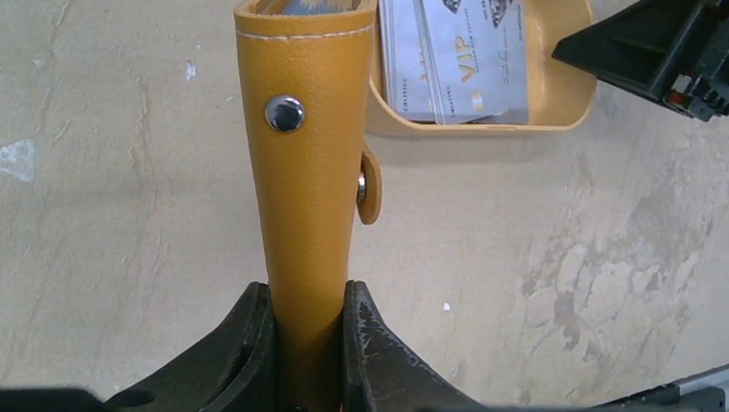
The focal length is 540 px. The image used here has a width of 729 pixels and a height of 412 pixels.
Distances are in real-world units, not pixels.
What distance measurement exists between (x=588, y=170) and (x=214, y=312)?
315 mm

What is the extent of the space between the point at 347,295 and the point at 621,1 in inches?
17.44

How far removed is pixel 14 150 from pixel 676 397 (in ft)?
1.85

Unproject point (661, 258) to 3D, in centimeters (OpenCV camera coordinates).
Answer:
(27.0, 4.7, 50.1)

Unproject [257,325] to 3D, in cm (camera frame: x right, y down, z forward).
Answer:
(-2.1, 2.3, 10.4)

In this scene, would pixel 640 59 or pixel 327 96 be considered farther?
pixel 640 59

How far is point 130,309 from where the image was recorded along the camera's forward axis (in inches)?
9.48

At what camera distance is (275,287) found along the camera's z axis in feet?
0.35

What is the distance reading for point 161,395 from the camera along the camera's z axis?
0.07m

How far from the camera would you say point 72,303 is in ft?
0.75

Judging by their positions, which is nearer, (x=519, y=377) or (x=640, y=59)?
(x=640, y=59)

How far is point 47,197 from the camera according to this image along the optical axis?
0.726 ft

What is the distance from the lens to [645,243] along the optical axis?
48.4cm

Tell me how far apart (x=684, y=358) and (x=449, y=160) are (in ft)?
1.17

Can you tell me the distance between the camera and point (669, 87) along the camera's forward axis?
1.028ft

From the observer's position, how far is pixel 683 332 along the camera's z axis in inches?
20.68

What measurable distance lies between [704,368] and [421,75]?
45.8cm

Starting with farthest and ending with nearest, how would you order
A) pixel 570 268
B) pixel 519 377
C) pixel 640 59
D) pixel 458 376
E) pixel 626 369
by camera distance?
pixel 626 369 > pixel 570 268 > pixel 519 377 > pixel 458 376 > pixel 640 59

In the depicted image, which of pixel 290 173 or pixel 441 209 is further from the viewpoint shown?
pixel 441 209

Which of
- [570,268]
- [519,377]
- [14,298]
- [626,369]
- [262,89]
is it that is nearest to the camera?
[262,89]

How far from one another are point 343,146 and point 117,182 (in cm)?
17.8

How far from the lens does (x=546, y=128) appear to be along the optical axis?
1.139ft

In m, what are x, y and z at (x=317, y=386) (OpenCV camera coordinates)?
(-0.010, 0.039, 0.115)
